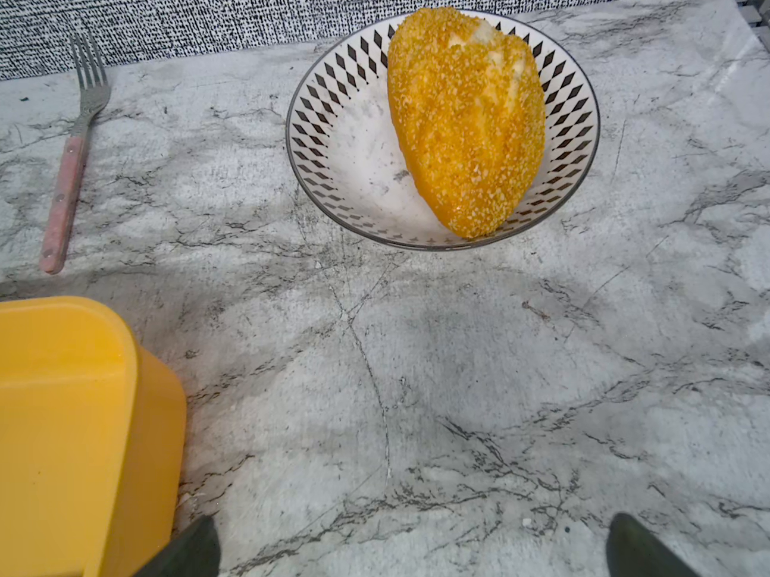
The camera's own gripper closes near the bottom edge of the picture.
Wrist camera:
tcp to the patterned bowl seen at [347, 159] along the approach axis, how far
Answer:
25.3 centimeters
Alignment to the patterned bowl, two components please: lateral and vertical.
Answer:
left by 5.2 centimeters, up by 5.1 centimeters
